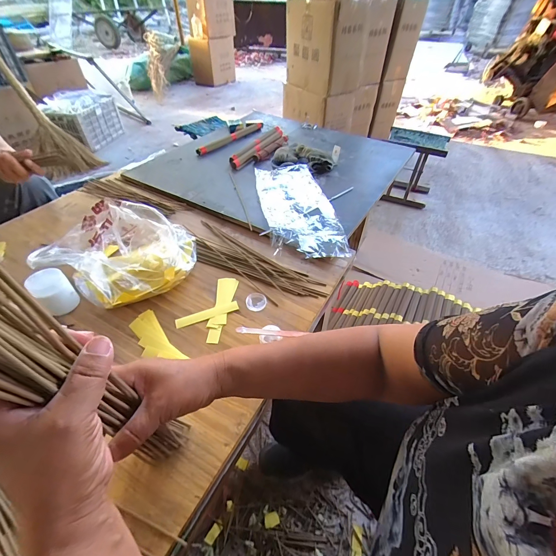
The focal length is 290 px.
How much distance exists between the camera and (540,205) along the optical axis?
1.522m

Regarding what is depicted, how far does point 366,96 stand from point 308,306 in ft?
5.995

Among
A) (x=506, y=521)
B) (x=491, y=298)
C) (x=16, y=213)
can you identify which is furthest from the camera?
(x=491, y=298)

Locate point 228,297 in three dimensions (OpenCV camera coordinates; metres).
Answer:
(-0.092, 0.037, 0.536)

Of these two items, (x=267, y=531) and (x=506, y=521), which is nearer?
(x=506, y=521)

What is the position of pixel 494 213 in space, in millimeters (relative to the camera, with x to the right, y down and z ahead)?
(1125, -333, 1488)

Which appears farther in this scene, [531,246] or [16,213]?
[531,246]

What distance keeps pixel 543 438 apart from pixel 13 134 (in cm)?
238.7

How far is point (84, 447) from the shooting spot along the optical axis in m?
0.167

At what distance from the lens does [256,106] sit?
2.552 metres

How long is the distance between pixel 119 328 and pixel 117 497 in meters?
0.244

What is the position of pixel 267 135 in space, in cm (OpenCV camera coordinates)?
(-3.6, -51.0, 102.1)

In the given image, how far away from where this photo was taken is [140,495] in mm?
327

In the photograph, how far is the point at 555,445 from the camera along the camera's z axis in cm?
14.6

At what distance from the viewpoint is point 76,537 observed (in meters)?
0.159

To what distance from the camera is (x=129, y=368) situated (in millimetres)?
261

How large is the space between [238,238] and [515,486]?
1.930 feet

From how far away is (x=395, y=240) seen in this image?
1.307 meters

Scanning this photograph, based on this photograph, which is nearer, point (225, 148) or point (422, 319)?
point (422, 319)

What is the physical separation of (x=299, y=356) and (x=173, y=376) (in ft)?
0.412

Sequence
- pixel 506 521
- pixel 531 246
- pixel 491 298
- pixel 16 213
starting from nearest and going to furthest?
pixel 506 521, pixel 16 213, pixel 491 298, pixel 531 246

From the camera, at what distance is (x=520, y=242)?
132.2 cm

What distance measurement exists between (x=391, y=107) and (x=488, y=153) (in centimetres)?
76.2
